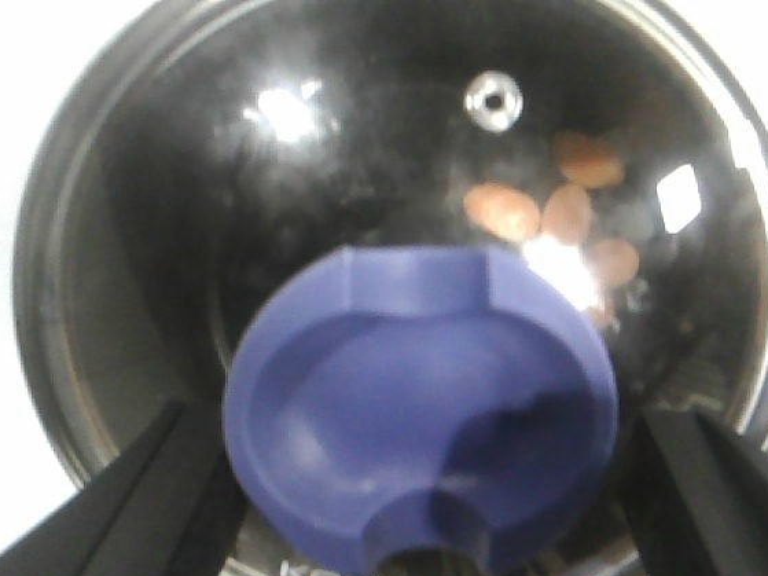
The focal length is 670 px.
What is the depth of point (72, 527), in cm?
7.8
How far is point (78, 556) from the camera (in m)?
0.074
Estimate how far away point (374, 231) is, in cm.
23.8
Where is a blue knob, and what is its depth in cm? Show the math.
Position in the image: (421, 399)
Edges: (224, 414), (617, 406)
Size in the image = √((617 − 224)² + (414 − 406)²) = 393 px
True size ≈ 5.9 cm
Depth = focal length × true size ÷ size in the image = 670 × 5.9 ÷ 393 = 10.1 cm
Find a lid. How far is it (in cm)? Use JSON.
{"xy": [346, 113], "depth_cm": 21.8}
